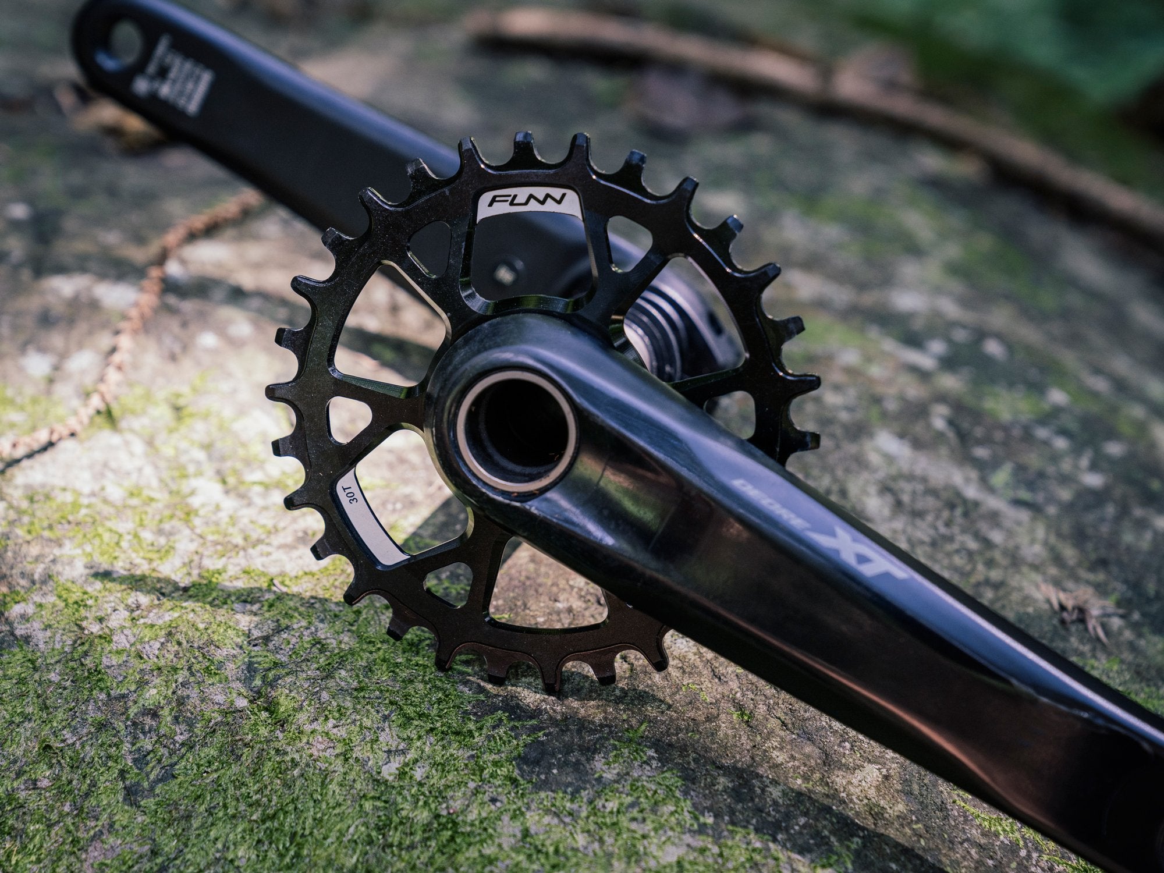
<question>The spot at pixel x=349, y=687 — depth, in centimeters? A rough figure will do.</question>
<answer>Relative to the camera, the spot at pixel x=349, y=687 sits at a depth of 32 cm.</answer>
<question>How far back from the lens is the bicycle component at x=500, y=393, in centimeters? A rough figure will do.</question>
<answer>Seen from the camera, the bicycle component at x=500, y=393 lies at a depth of 31 cm.</answer>
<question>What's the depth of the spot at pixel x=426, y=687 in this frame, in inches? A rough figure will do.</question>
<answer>The camera sees the spot at pixel x=426, y=687 at a depth of 13 in.</answer>
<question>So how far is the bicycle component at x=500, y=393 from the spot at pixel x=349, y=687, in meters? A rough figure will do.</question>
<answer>The Euclidean distance from the bicycle component at x=500, y=393 to the spot at pixel x=349, y=687 measures 0.08 m.</answer>
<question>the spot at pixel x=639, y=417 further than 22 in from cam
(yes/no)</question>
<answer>no</answer>
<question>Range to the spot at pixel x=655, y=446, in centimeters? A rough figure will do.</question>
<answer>The spot at pixel x=655, y=446 lies at roughly 30 cm from the camera.</answer>
